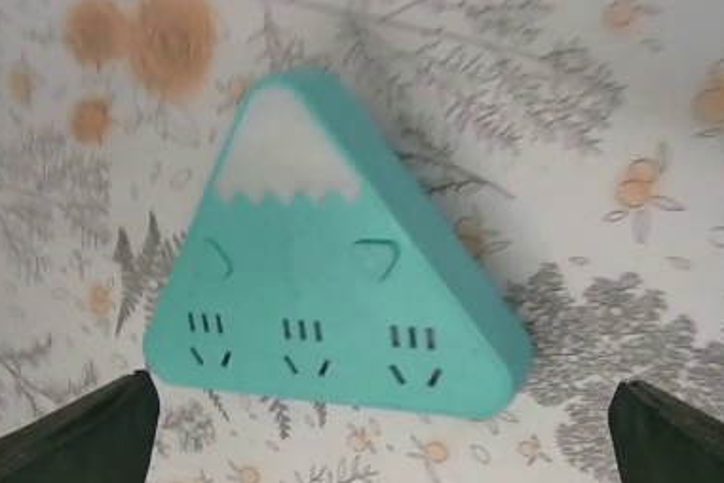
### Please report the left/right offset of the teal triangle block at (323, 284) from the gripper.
0.021 m to the left

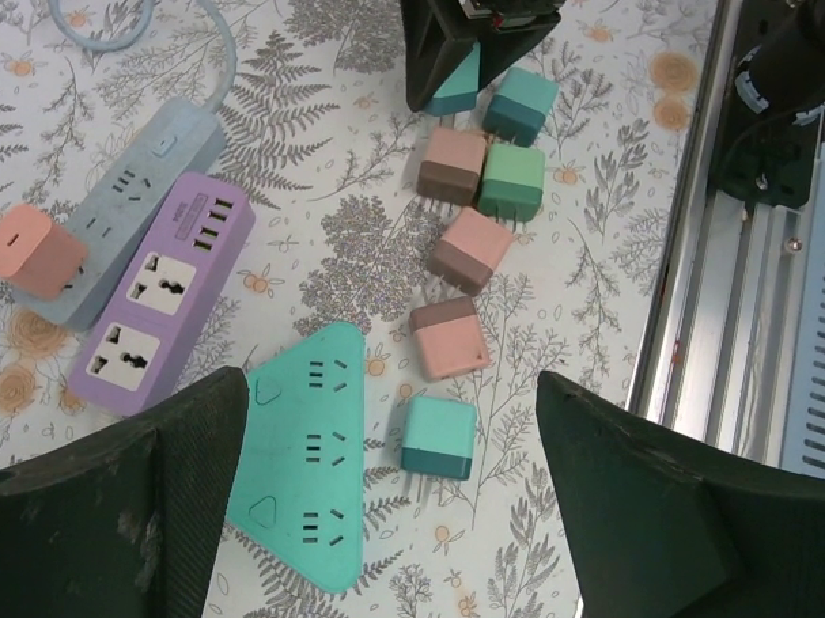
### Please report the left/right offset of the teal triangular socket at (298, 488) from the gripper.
0.049 m to the left

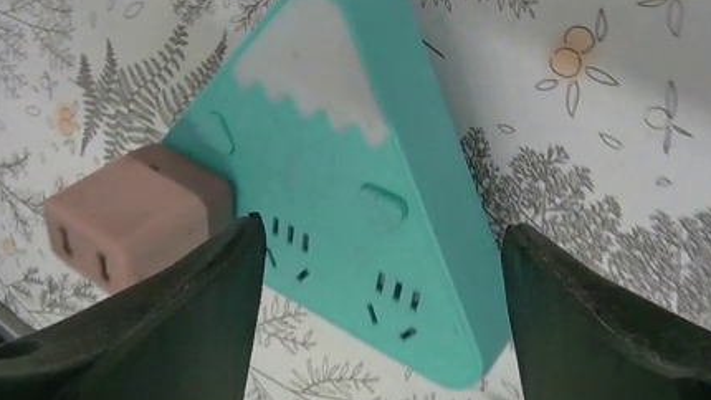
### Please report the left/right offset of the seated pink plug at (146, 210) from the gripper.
0.072 m to the left

